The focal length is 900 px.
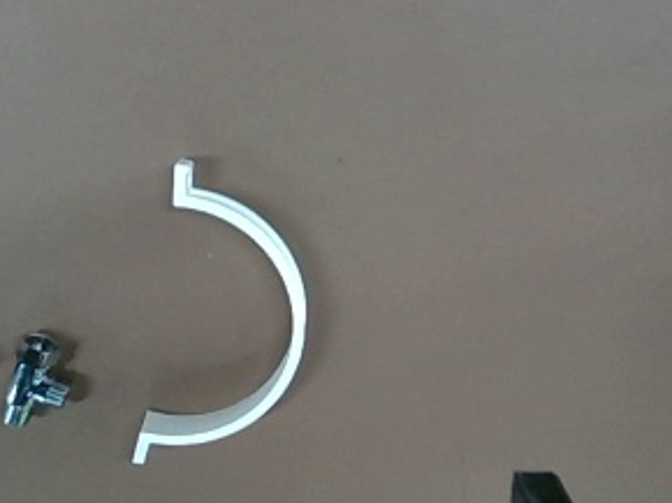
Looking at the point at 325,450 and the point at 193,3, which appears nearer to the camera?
the point at 193,3

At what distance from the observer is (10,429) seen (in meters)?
0.593

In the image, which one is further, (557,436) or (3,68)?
(557,436)

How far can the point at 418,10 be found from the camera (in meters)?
0.523

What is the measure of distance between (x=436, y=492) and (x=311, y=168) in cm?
23.0

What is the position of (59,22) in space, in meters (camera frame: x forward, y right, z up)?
(0.523, -0.167, 0.138)

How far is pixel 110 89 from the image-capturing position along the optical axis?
534 millimetres

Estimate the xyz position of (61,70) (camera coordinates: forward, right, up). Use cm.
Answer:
(53.1, -16.7, 11.0)

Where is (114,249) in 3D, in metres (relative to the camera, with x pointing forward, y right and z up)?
(0.561, -0.139, 0.002)

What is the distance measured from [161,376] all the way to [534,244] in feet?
0.821

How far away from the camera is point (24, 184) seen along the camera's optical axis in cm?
55.0

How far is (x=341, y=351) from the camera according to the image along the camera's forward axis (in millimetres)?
580

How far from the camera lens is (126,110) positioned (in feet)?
1.764

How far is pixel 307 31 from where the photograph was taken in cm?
52.6

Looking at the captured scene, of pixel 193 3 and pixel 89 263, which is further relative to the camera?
pixel 89 263

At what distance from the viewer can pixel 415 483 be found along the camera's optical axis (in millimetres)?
604

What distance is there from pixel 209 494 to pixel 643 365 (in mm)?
292

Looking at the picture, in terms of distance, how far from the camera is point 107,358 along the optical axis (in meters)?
0.581

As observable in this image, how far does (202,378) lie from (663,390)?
294 mm

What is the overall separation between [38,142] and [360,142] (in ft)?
0.649

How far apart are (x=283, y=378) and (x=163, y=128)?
0.564ft
